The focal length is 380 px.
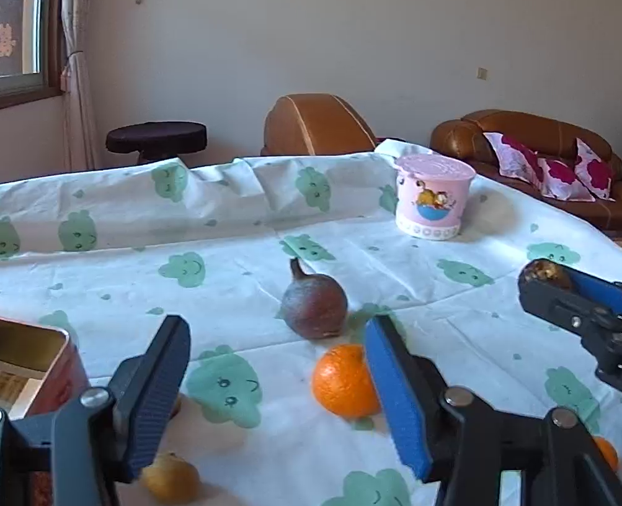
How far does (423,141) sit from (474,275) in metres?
2.520

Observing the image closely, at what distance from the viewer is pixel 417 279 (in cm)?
35.7

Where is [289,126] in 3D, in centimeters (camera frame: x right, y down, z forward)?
(-8.8, -54.1, 156.4)

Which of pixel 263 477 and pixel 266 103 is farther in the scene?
pixel 266 103

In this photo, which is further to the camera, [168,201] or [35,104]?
[35,104]

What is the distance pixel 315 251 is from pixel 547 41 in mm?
3355

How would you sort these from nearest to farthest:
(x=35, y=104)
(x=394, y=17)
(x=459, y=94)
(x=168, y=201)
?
1. (x=168, y=201)
2. (x=35, y=104)
3. (x=394, y=17)
4. (x=459, y=94)

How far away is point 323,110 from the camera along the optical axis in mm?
1439

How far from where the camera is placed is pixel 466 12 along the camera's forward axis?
2244 mm

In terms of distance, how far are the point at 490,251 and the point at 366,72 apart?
2.308 meters

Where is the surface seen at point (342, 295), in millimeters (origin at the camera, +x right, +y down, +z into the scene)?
(22, 30, 266)

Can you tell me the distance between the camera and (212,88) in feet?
7.376

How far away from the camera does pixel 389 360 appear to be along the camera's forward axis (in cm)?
10.2

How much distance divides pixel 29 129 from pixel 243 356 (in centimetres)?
202.9

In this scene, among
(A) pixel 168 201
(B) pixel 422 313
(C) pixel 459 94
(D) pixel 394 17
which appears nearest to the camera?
(B) pixel 422 313

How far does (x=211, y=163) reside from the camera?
2456 mm

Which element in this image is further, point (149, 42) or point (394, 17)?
point (394, 17)

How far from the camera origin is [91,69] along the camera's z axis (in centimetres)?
200.5

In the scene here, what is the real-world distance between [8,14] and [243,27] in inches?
58.34

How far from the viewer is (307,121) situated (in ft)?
4.523

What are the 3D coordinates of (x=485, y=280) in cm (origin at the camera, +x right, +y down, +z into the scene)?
(18.1, 3.0, 36.3)

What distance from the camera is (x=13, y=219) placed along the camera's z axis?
317 mm

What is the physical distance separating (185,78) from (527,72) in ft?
8.741
